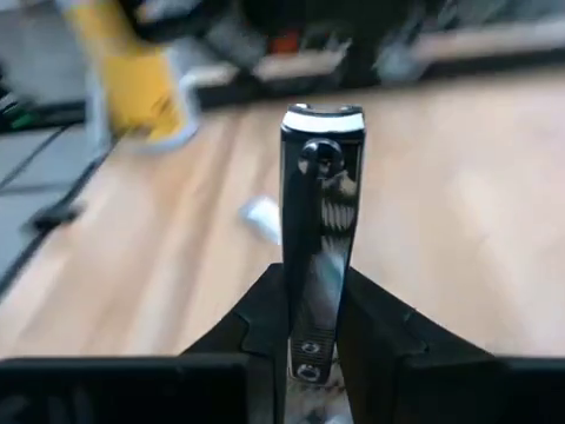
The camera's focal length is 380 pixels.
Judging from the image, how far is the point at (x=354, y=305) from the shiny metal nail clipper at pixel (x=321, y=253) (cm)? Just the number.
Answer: 1.3
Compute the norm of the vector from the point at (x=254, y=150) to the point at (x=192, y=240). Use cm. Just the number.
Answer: 15.7
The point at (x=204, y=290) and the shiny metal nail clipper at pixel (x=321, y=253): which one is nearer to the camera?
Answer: shiny metal nail clipper at pixel (x=321, y=253)
